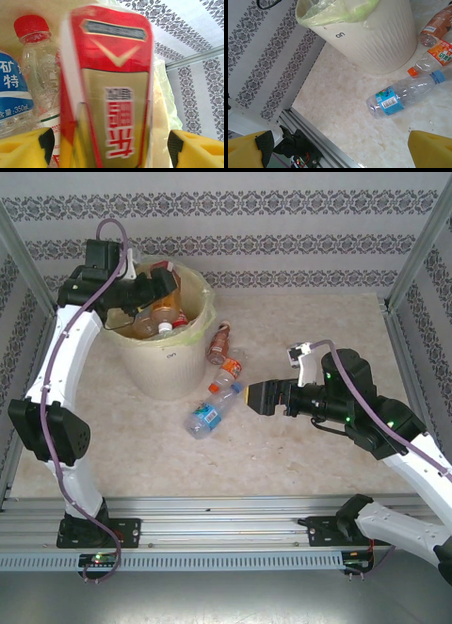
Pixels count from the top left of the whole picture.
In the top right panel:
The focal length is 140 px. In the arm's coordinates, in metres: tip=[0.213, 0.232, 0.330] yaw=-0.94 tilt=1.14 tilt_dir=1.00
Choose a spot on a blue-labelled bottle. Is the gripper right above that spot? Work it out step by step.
Blue-labelled bottle: at (399, 99)
Where the gripper would land: (428, 159)
Error right in the image ≈ -0.014 m
Error up in the image ≈ 0.130 m
Image right, in the arm's axes = (cos(yaw), sin(yaw)) = (cos(-0.94), sin(-0.94)) = (0.590, -0.808)
Image up, in the arm's axes = (-sin(yaw), cos(yaw)) = (0.808, 0.590)
Move = error right × image right + error up × image up = -0.014 × (0.590, -0.808) + 0.130 × (0.808, 0.590) = (0.097, 0.088) m
Goal = tip + move = (0.213, 0.232) + (0.097, 0.088) = (0.310, 0.320) m
Length of the move = √(0.097² + 0.088²) = 0.131 m
Lined up (within 0.02 m)? 0.131 ≥ 0.02, so no
